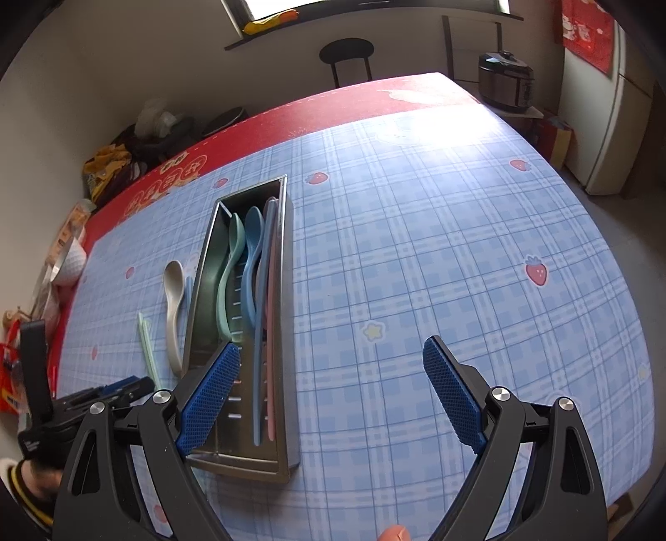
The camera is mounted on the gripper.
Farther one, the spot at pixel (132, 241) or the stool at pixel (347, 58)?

the stool at pixel (347, 58)

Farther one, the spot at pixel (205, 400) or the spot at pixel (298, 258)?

the spot at pixel (298, 258)

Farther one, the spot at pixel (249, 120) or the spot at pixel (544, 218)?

the spot at pixel (249, 120)

